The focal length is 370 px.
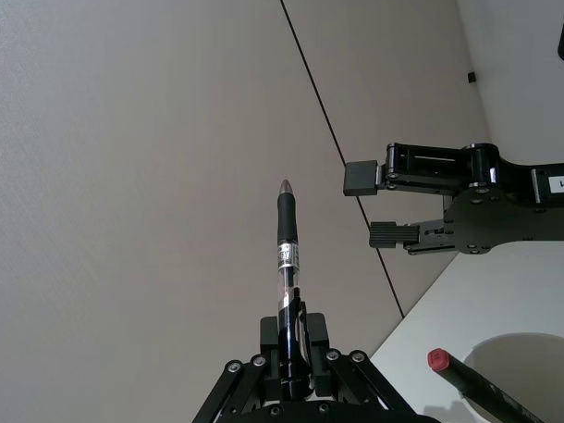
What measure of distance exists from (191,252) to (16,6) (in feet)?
0.78

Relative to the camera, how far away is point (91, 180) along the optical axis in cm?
29.4

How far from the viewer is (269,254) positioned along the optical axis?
0.40 meters

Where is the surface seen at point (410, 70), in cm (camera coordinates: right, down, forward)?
(21.0, -22.9, 58.7)

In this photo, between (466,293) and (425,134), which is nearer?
(466,293)

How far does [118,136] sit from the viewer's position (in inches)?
12.18

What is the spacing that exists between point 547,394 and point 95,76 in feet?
1.42

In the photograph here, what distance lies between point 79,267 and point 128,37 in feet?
0.67

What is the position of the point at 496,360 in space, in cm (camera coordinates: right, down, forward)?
(16.2, 11.3, 27.7)

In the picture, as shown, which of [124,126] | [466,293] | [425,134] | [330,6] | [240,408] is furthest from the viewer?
[425,134]

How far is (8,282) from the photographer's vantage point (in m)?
0.26

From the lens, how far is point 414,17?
0.60 metres

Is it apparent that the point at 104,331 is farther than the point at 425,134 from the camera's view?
No

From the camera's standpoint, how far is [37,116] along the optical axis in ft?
0.90

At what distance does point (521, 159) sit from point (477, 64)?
20.5 centimetres

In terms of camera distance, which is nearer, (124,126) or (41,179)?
(41,179)

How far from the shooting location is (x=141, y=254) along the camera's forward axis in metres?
0.32

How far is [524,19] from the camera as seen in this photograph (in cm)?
61.4

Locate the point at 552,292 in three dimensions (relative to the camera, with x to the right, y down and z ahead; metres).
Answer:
(0.359, 0.108, 0.483)

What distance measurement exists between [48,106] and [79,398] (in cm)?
22.8

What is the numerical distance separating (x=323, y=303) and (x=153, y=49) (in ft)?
1.08

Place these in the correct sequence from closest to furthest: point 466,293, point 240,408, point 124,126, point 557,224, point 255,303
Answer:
1. point 240,408
2. point 557,224
3. point 124,126
4. point 255,303
5. point 466,293

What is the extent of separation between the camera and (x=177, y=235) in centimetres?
33.6
